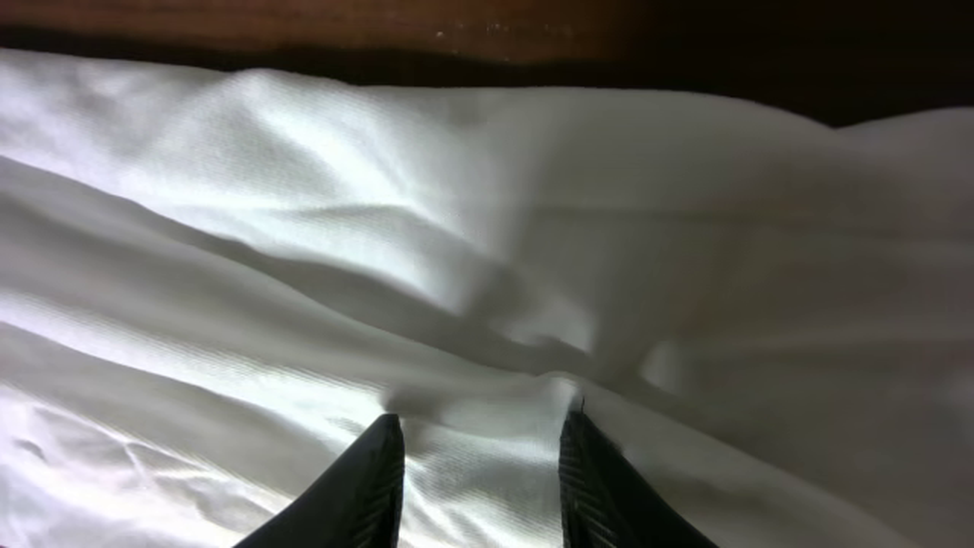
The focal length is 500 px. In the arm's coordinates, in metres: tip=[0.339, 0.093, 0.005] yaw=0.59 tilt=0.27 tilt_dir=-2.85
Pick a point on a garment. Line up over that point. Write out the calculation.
Garment: pixel (312, 253)
Where the gripper would land: (491, 429)
Gap right in the picture ≈ -0.039 m
Gap up in the picture ≈ 0.033 m
Picture right, in the arm's axes = (cos(yaw), sin(yaw)) = (cos(0.59), sin(0.59)) = (0.831, 0.556)
Picture up, in the arm's axes = (-sin(yaw), cos(yaw)) = (-0.556, 0.831)
Move = gap right × picture right + gap up × picture up = -0.039 × (0.831, 0.556) + 0.033 × (-0.556, 0.831) = (-0.051, 0.006) m
Goal = tip + move = (0.339, 0.093) + (-0.051, 0.006) = (0.288, 0.099) m
Length of the move = √((-0.051)² + 0.006²) = 0.051 m
Lined up already (within 0.02 m)? 0.051 ≥ 0.02, so no
